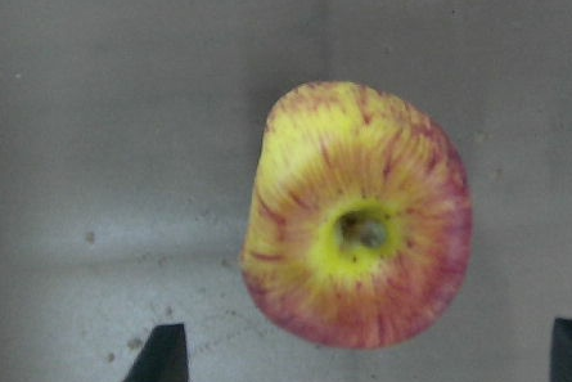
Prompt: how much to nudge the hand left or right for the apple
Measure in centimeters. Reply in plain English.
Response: About 0.3 cm to the left.

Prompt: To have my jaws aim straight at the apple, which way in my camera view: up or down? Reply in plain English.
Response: Looks like up.

